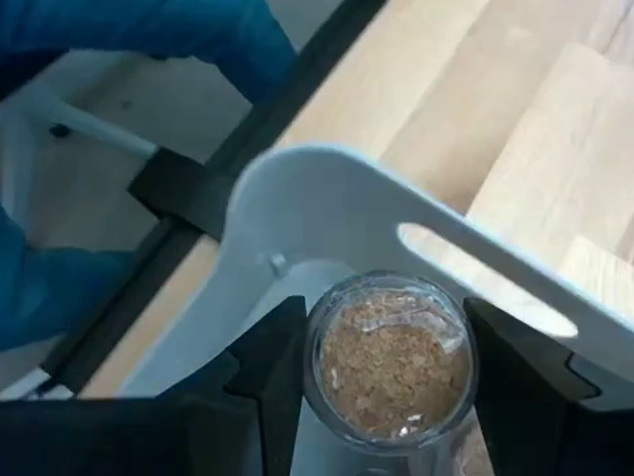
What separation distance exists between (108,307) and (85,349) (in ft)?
0.06

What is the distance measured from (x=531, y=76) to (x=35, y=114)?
117.5 centimetres

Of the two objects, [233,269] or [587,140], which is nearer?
[233,269]

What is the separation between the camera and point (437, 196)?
193 mm

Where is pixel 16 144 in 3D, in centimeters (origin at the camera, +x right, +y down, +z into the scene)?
(-69.3, -21.5, 102.9)

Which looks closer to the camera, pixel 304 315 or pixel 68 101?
pixel 304 315

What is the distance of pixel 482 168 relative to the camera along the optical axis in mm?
197

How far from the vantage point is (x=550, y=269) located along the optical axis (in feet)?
0.60

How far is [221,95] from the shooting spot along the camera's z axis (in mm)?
1111

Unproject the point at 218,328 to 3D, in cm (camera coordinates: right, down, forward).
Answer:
(-3.4, 3.2, 15.3)

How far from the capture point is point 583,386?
60mm

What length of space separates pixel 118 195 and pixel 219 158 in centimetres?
92.8

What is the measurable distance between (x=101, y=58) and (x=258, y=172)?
1253mm

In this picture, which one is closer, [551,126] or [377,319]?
[377,319]

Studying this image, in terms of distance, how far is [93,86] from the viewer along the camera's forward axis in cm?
112.3

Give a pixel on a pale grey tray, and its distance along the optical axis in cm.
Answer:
(317, 198), 13.2 cm

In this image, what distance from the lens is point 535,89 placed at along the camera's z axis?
209 millimetres

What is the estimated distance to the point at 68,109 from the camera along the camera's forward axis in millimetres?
1055
